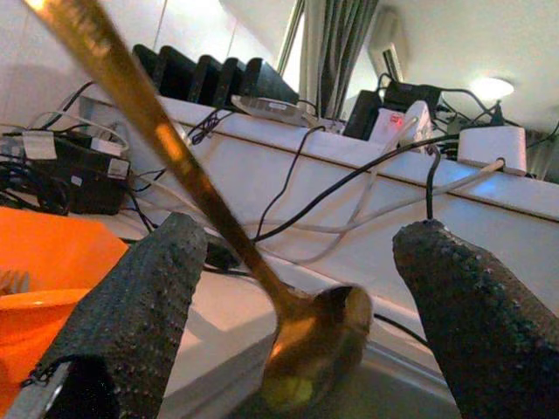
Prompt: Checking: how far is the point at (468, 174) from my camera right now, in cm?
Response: about 41.8 centimeters

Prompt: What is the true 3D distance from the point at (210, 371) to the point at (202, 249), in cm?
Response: about 21.6 centimeters

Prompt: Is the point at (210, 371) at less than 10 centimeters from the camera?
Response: no

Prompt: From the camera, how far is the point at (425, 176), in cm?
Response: about 44.2 centimeters

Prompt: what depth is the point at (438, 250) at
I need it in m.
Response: about 0.084 meters

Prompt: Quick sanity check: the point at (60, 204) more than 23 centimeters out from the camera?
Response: yes

